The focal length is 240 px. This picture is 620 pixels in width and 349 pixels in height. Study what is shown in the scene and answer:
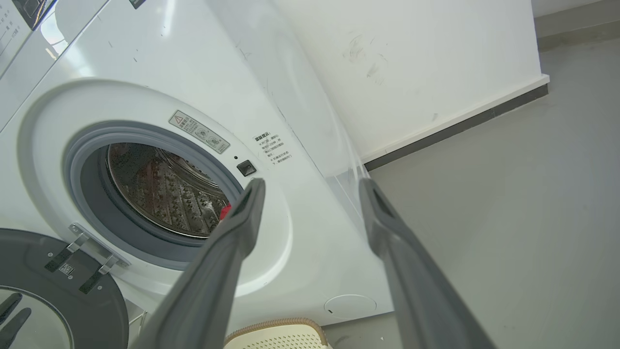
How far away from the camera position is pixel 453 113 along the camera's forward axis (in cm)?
86.5

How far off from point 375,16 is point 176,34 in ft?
2.244

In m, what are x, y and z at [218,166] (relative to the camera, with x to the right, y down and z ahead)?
(-0.139, -0.008, 0.367)

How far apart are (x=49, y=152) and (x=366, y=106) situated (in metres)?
0.853

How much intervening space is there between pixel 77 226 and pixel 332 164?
20.89 inches

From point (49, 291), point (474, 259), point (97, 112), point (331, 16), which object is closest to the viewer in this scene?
point (97, 112)

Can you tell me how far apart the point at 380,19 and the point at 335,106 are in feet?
1.018

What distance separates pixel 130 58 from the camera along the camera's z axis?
26.9 centimetres

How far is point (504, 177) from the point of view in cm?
66.4

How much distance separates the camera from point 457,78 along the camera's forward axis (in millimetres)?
803

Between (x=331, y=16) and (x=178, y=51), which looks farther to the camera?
(x=331, y=16)

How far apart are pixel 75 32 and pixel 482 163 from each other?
0.959 metres

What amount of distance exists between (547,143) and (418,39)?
490 millimetres

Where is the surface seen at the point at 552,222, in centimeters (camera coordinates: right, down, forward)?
(54.8, 11.6, 50.9)

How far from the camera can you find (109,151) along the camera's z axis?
467 mm

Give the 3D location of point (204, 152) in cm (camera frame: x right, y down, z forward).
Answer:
(-15.6, -2.8, 35.6)

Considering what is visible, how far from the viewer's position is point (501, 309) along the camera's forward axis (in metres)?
0.451

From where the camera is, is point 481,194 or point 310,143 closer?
point 310,143

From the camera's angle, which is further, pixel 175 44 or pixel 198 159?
pixel 198 159

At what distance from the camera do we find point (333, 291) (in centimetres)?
49.6

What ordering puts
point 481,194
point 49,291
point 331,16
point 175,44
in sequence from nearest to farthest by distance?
point 175,44, point 49,291, point 481,194, point 331,16

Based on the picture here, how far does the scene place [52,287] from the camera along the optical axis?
424 millimetres

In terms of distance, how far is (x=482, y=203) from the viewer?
64.1 cm
